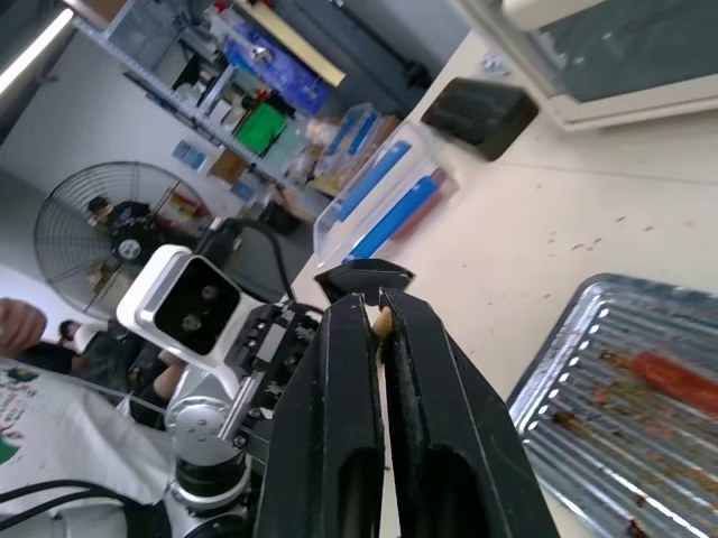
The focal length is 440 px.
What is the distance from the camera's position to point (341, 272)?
233 mm

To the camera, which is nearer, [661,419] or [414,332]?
[414,332]

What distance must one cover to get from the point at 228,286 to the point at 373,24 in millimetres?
1024

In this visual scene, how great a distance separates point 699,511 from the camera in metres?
0.203

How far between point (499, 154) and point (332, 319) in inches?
19.21

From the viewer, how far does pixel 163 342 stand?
0.704 ft

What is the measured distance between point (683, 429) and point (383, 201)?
49.3cm

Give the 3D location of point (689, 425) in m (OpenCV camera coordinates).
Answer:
(0.170, 0.078, 0.223)

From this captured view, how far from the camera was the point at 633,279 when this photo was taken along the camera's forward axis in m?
0.284

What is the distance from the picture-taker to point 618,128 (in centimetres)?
38.8

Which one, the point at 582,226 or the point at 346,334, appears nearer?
the point at 346,334

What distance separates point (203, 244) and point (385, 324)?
0.183 metres

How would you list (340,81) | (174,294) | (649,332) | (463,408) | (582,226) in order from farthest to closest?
(340,81) > (582,226) > (649,332) > (174,294) > (463,408)

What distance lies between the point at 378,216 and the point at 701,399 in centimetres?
49.2

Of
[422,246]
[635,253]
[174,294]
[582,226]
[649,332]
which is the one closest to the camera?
[174,294]

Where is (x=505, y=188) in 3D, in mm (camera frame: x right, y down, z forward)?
(163, -87, 474)

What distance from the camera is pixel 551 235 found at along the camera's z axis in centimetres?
38.1

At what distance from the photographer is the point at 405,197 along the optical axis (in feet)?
1.732

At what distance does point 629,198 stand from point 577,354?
0.135 metres

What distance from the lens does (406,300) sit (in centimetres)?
8.6

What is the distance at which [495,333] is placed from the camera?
367 mm

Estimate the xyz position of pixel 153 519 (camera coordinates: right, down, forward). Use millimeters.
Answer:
(-166, 207, 367)

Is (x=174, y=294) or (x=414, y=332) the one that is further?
(x=174, y=294)
